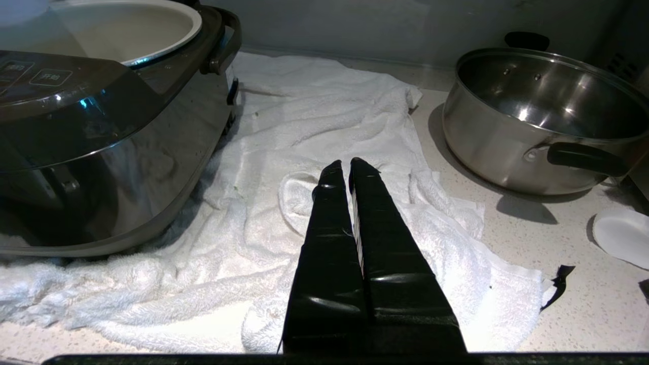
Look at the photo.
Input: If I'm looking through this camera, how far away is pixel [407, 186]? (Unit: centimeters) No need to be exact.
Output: Pixel [407, 186] sits about 40 cm away.
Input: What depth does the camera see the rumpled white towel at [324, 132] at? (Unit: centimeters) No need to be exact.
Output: Around 47 cm.
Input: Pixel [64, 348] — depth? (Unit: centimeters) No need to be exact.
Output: I'd estimate 26 cm.
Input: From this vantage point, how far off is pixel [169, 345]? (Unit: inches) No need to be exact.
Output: Approximately 10 in.
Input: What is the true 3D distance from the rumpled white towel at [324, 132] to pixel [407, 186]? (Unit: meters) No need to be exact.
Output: About 0.15 m.
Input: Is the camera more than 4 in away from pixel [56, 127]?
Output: Yes
